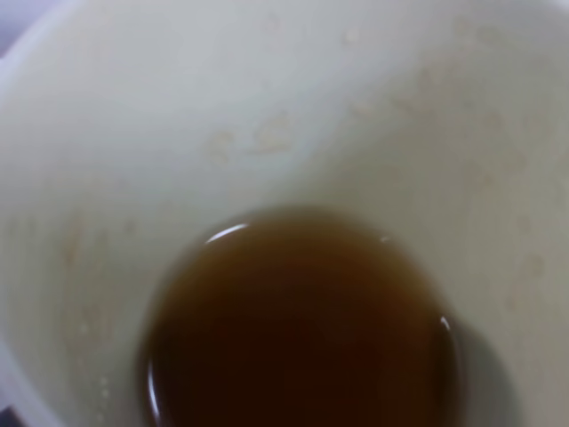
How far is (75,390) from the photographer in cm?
9.6

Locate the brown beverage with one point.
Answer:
[302,329]

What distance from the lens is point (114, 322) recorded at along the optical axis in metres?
0.150
